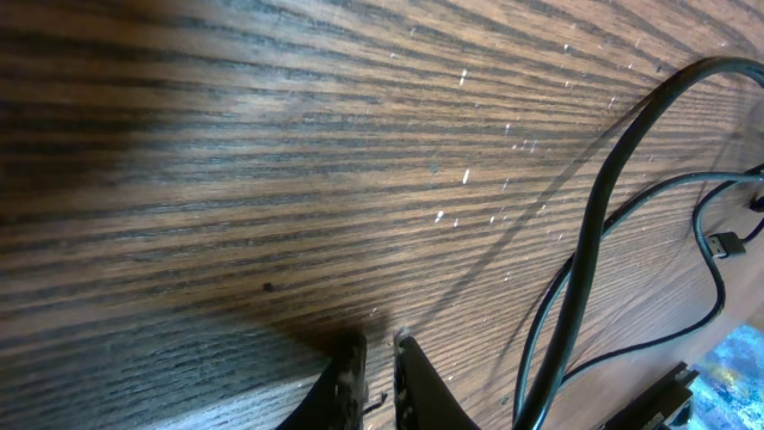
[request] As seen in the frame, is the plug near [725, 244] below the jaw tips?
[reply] No.
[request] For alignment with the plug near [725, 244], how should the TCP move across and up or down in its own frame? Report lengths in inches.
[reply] The gripper should go 8.3 inches to the right and 1.9 inches down.
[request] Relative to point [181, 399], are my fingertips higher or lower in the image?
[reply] In the image, the fingertips appear higher than point [181, 399].
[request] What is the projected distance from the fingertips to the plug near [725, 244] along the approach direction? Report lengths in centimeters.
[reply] Around 13.5 centimeters forward.
